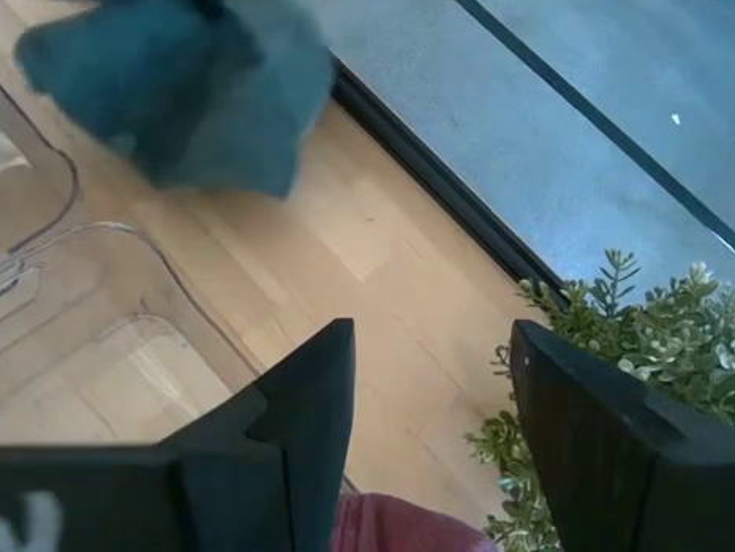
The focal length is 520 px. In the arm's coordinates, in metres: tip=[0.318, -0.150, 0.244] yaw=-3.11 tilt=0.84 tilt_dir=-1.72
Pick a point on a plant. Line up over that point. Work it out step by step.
Plant: pixel (694, 340)
Going straight down, the gripper lands at: (324, 471)
Offset right in the picture ≈ 0.126 m
Offset up in the picture ≈ 0.033 m
Picture right, in the arm's axes = (cos(yaw), sin(yaw)) = (cos(-3.11), sin(-3.11)) = (-1.000, -0.032)
Picture up, in the arm's axes = (-sin(yaw), cos(yaw)) = (0.032, -1.000)
Move = offset right * picture right + offset up * picture up = 0.126 * (-1.000, -0.032) + 0.033 * (0.032, -1.000) = (-0.125, -0.037) m
Goal = tip + move = (0.318, -0.150) + (-0.125, -0.037) = (0.193, -0.187) m
Distance to move = sqrt((-0.125)^2 + (-0.037)^2) = 0.130 m
Lined up to begin with (within 0.02 m)? 0.130 >= 0.02, so no
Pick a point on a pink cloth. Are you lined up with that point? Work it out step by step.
Pink cloth: pixel (381, 525)
Going straight down, the gripper lands at: (324, 471)
Offset right in the picture ≈ 0.006 m
Offset up in the picture ≈ -0.032 m
Picture right, in the arm's axes = (cos(yaw), sin(yaw)) = (cos(-3.11), sin(-3.11)) = (-1.000, -0.032)
Picture up, in the arm's axes = (-sin(yaw), cos(yaw)) = (0.032, -1.000)
Move = offset right * picture right + offset up * picture up = 0.006 * (-1.000, -0.032) + (-0.032) * (0.032, -1.000) = (-0.007, 0.032) m
Goal = tip + move = (0.318, -0.150) + (-0.007, 0.032) = (0.311, -0.118) m
Distance to move = sqrt((-0.007)^2 + 0.032^2) = 0.033 m
Lined up (within 0.02 m)? 0.033 >= 0.02, so no
